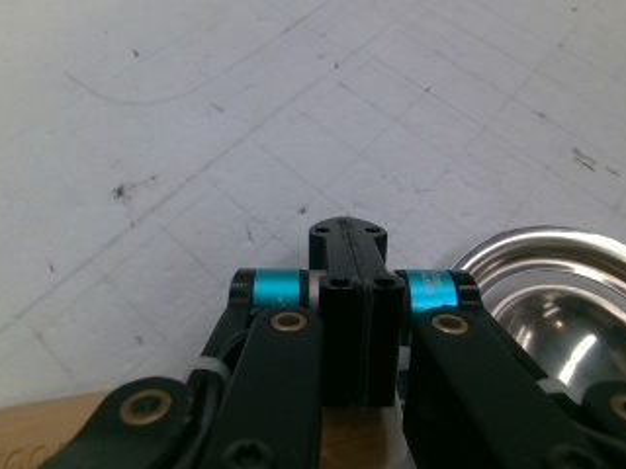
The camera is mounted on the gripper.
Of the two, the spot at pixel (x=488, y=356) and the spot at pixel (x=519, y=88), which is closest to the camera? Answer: Looking at the spot at pixel (x=488, y=356) and the spot at pixel (x=519, y=88), the camera sits closer to the spot at pixel (x=488, y=356).
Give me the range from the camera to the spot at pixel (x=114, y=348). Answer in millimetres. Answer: In this image, the depth of the spot at pixel (x=114, y=348) is roughly 100 millimetres.
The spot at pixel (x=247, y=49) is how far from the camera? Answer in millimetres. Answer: Looking through the camera, the spot at pixel (x=247, y=49) is about 152 millimetres away.
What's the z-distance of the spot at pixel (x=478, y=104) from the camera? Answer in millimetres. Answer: From the lens, the spot at pixel (x=478, y=104) is about 149 millimetres away.
